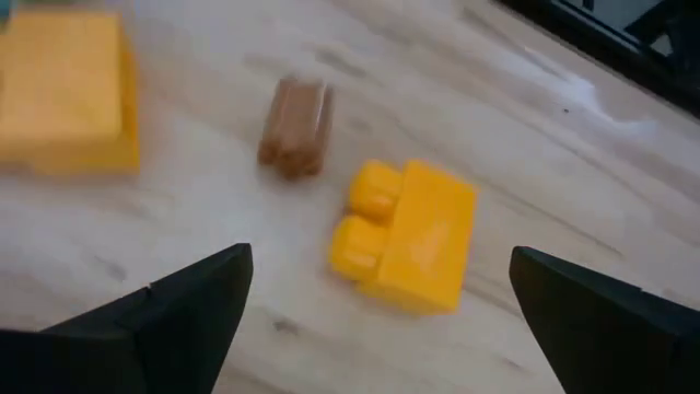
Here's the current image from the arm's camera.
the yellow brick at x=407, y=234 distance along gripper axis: 2 in
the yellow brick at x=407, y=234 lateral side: right
